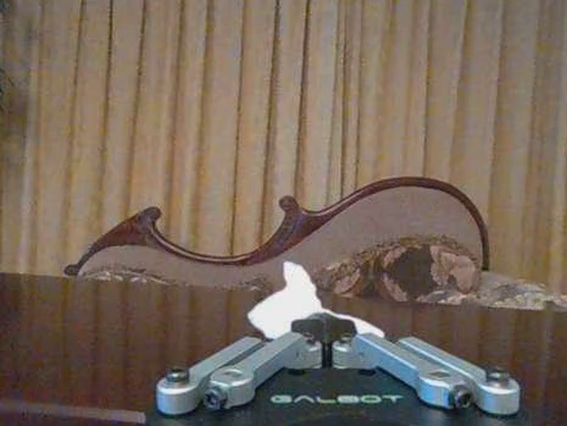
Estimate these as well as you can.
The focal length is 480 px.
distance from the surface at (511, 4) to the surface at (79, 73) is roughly 2.27 meters
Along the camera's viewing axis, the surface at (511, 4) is 2.40 meters out.
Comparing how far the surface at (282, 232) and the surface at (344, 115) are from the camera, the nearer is the surface at (282, 232).
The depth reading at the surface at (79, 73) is 2.54 meters.
